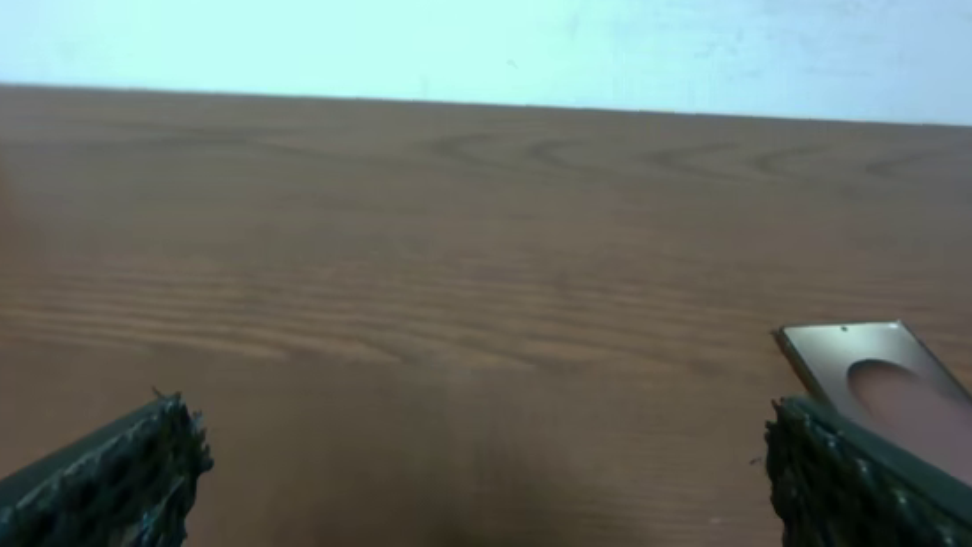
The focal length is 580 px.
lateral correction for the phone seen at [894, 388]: Right.
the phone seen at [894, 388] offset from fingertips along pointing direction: 15.9 centimeters.
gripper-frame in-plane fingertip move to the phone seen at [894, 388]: Right by 21.9 centimeters, down by 13.2 centimeters.
